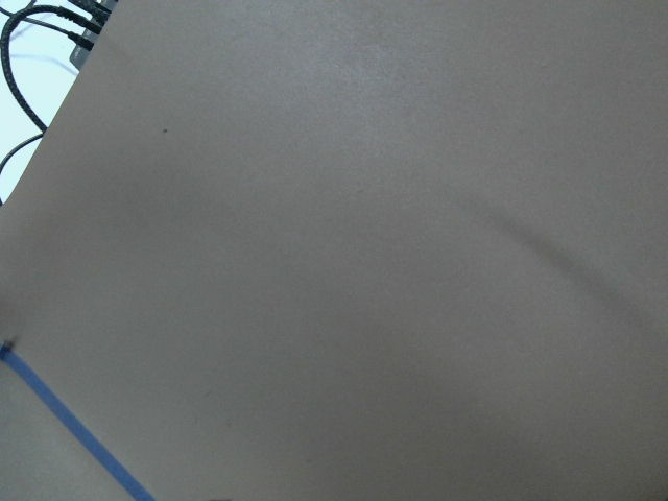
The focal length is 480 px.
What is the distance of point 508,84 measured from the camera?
23.6 centimetres

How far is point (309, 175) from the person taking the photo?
0.265 meters

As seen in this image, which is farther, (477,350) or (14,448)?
(14,448)

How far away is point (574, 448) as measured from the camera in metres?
0.222

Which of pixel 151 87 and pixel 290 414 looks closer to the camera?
pixel 290 414

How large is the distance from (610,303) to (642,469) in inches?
2.94

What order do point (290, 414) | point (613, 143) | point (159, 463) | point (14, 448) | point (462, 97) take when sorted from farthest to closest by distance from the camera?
point (14, 448) > point (159, 463) > point (290, 414) > point (462, 97) > point (613, 143)

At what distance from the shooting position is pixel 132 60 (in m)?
0.302

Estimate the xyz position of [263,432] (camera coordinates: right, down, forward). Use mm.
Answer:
(-40, 102, 267)

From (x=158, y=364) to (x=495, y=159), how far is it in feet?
0.729

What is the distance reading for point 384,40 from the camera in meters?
0.255

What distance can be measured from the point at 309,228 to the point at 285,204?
0.065 ft

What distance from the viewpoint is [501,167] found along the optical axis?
0.236 metres

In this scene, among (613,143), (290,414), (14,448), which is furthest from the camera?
(14,448)

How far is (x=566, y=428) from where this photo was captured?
0.223 meters

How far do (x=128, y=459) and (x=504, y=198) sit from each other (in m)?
0.264

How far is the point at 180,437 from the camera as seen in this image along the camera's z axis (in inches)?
11.12

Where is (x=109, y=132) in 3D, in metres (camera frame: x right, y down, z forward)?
(-0.144, -0.074, 0.306)

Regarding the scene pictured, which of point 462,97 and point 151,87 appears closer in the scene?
point 462,97

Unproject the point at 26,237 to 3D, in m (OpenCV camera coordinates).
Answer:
(-0.207, -0.008, 0.323)

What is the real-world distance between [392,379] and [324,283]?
0.061 meters

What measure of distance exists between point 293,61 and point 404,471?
0.227 metres

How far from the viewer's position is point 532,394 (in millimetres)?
228
